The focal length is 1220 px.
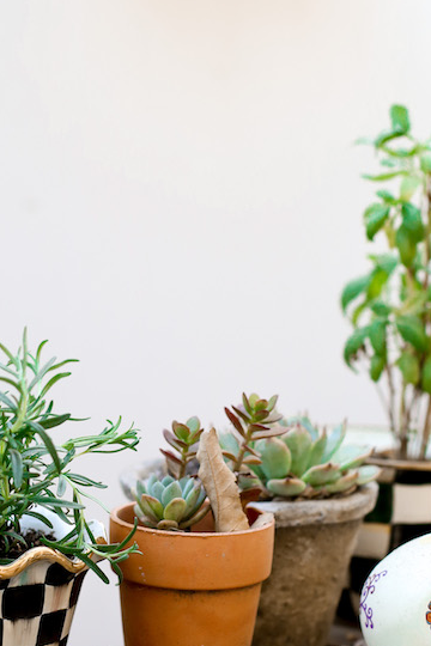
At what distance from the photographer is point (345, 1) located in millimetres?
2498

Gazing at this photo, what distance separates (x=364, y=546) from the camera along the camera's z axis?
1308 mm

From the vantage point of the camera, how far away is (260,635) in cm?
114

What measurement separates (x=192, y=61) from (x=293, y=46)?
30cm

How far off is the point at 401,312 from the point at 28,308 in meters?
0.73

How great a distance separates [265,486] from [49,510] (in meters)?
0.27

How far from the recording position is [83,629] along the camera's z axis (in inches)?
76.6

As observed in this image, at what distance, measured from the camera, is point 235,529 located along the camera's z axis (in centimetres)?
100

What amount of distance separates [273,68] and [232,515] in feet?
4.85

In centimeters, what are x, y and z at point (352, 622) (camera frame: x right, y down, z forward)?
(15, 32, 132)

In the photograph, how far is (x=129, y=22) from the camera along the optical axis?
2.05m

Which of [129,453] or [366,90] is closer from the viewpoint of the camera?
[129,453]

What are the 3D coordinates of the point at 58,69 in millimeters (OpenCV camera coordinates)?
(-250, -403, 1928)

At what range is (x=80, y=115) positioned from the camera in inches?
77.4

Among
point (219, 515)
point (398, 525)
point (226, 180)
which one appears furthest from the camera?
point (226, 180)

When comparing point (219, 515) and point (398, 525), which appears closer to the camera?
point (219, 515)

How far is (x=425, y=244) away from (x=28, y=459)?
613 millimetres

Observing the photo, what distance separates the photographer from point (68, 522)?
927 millimetres

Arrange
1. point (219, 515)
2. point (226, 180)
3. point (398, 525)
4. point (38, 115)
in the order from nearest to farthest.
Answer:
point (219, 515), point (398, 525), point (38, 115), point (226, 180)

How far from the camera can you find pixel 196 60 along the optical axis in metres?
2.17

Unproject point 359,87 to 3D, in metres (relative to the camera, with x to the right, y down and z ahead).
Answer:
(0.30, -0.49, 2.55)

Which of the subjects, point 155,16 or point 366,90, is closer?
point 155,16

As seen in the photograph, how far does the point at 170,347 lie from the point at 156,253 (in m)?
0.17
